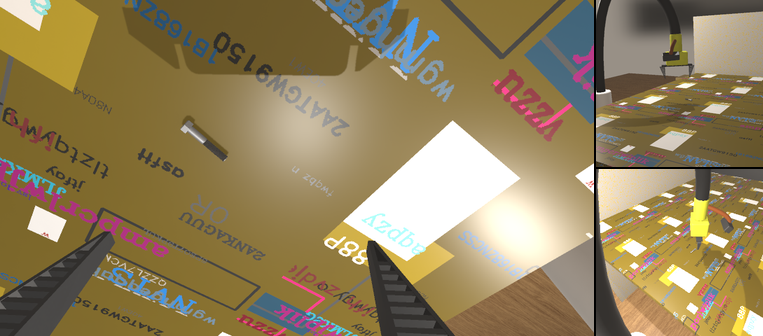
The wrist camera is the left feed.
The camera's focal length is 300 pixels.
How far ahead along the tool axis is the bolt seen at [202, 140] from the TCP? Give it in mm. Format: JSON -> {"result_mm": 93}
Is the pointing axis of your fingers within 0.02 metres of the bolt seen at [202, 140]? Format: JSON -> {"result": false}
